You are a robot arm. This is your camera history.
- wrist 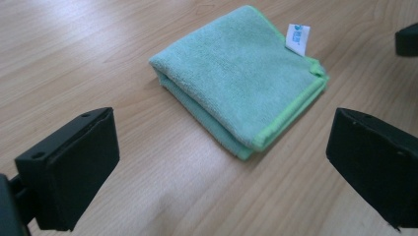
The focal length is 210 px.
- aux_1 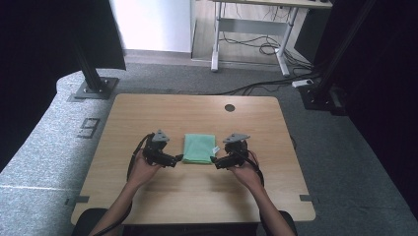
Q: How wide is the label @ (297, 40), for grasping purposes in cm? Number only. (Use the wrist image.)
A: 2.1
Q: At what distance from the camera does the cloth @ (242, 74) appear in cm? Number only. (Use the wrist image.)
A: 19.0
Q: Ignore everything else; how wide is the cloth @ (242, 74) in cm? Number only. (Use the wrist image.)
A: 11.8
